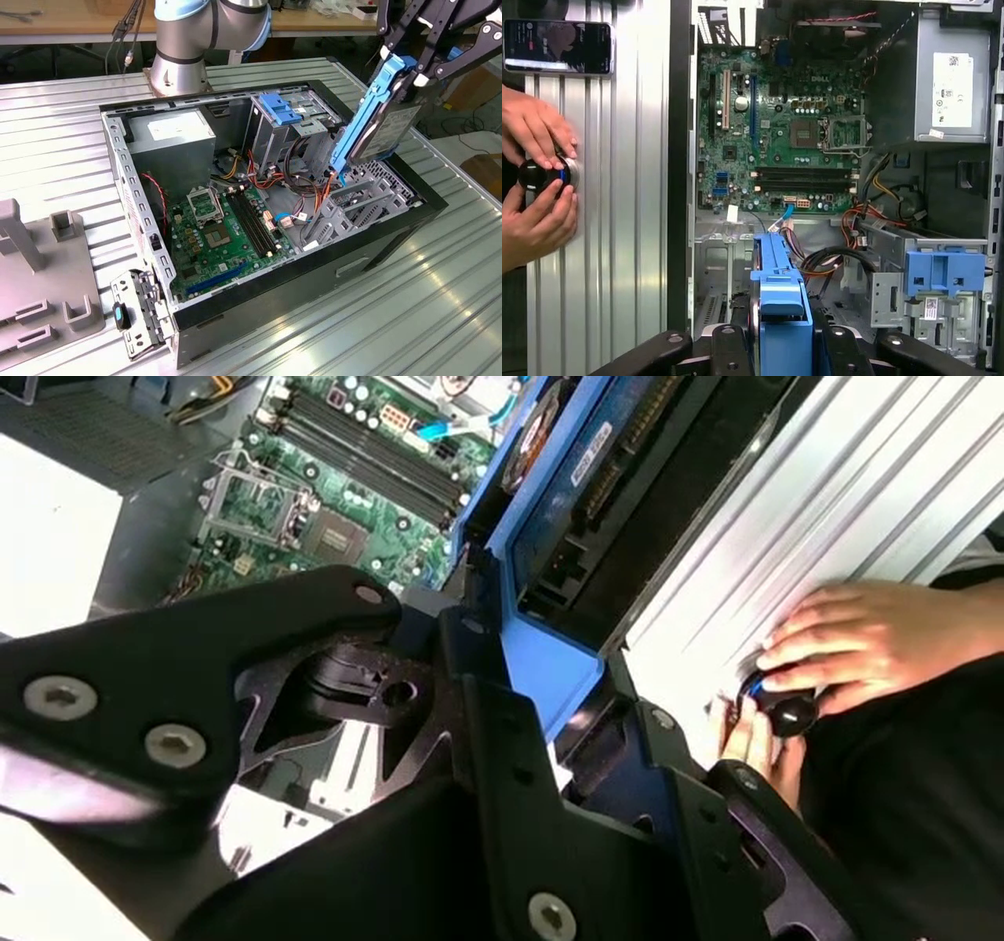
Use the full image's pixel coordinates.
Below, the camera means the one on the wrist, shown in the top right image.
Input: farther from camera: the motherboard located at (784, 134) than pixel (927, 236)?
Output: yes
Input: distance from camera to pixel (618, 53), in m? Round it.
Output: 0.48
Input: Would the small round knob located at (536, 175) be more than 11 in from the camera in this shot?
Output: yes
